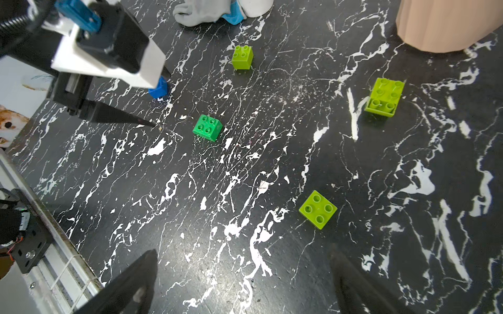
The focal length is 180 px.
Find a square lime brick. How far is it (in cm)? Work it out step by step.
Pixel: (318, 209)
Opposite edges: (309, 220), (326, 199)
Apparent size = √((326 - 309)² + (220 - 199)²) = 27 px
Physical size ≈ 3.2 cm
Depth = focal length × physical size / apparent size = 180 × 3.2 / 27 = 21.3 cm
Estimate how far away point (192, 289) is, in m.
0.246
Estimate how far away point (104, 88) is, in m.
0.448
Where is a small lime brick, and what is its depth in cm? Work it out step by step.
Pixel: (241, 57)
Opposite edges: (233, 55), (252, 60)
Apparent size = √((252 - 233)² + (60 - 55)²) = 20 px
Physical size ≈ 3.6 cm
Depth = focal length × physical size / apparent size = 180 × 3.6 / 20 = 32.4 cm
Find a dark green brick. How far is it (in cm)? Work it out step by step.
Pixel: (207, 127)
Opposite edges: (197, 122), (220, 133)
Apparent size = √((220 - 197)² + (133 - 122)²) = 25 px
Physical size ≈ 4.5 cm
Depth = focal length × physical size / apparent size = 180 × 4.5 / 25 = 32.4 cm
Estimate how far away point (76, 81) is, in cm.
15.8
